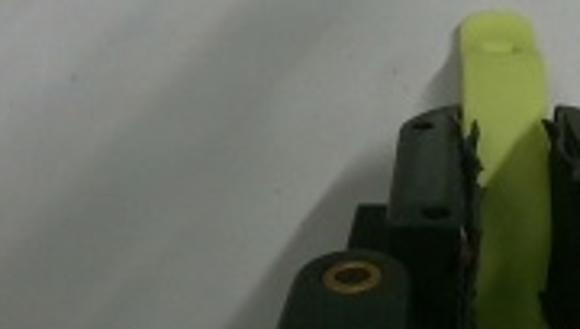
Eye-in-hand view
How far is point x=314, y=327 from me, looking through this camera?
6.2 cm
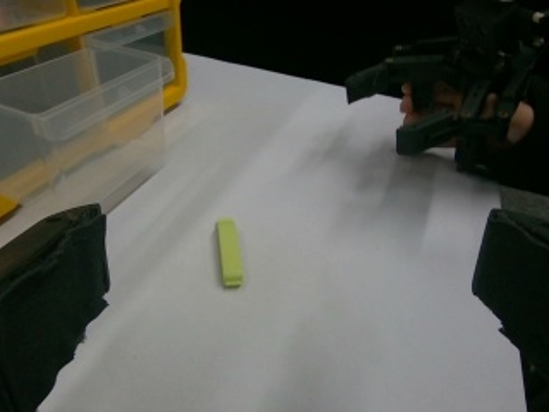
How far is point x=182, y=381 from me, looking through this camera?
19.3 cm
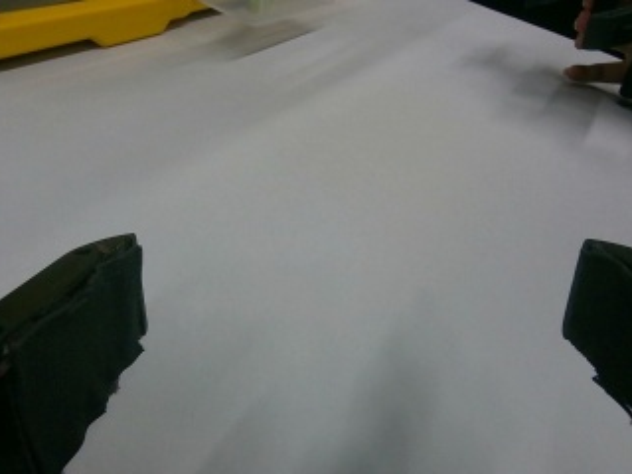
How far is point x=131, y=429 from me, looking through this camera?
12.1 cm
